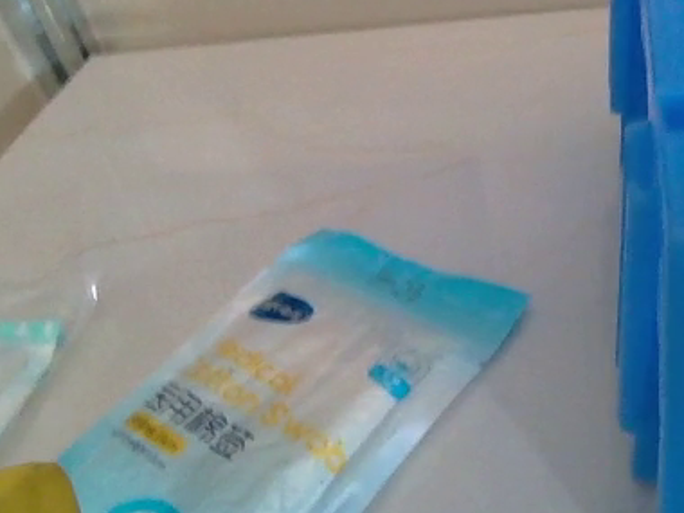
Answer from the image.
<question>Work out how far the cotton-swab packet @ (292, 416) is from the camera's viewpoint. (Unit: cm)</question>
<answer>20.9 cm</answer>
<question>If I'm looking through this camera, how far away is the point at (276, 103) in cm?</question>
<answer>37.1 cm</answer>
<question>For this image, determine the depth of the point at (576, 13). (Unit: cm)</question>
<answer>37.7 cm</answer>
<question>Estimate, in the real 3D scene, the distance from the point at (413, 278) to the cotton-swab packet @ (292, 416). (Unit: cm)</question>
<answer>7.0 cm</answer>
<question>Depth of the point at (44, 249) from the viewer in cm?</question>
<answer>31.6 cm</answer>
<question>i need the depth for the point at (413, 278)
(Unit: cm)</question>
<answer>25.2 cm</answer>
<question>What's the z-distance of the point at (560, 13) from the camera in cm?</question>
<answer>38.1 cm</answer>
